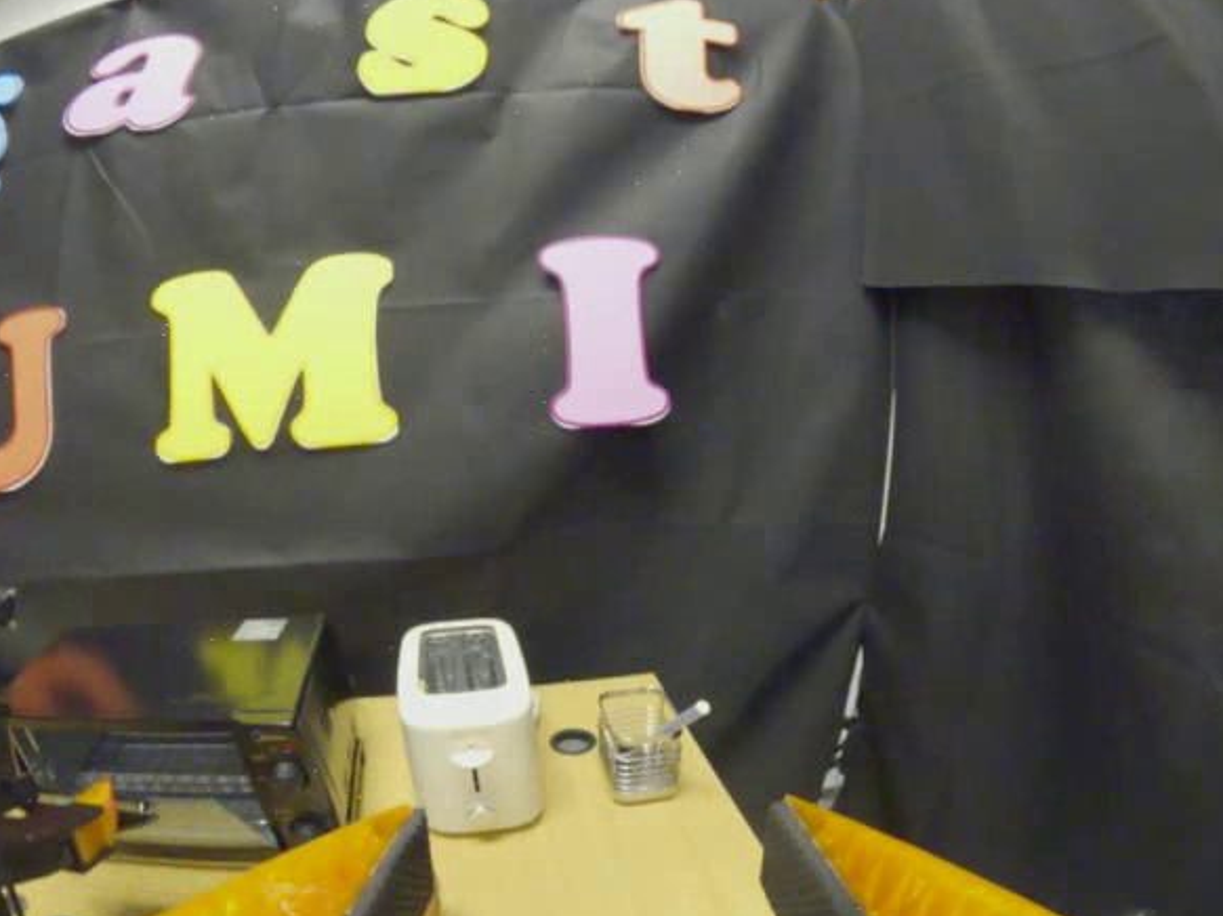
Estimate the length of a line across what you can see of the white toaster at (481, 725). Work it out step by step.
Actual size: about 11.7 cm
Edges: (403, 731), (535, 721)
Apparent size = sqrt((535 - 403)^2 + (731 - 721)^2) = 132 px
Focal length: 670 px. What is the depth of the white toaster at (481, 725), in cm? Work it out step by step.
Depth = focal length * actual size / apparent size = 670 * 11.7 / 132 = 59.4 cm
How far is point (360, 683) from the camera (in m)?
0.955
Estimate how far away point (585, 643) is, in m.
0.979
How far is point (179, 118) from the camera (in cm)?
67.5
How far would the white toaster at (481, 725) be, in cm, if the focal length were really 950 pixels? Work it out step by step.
Depth = focal length * actual size / apparent size = 950 * 11.7 / 132 = 84.2 cm
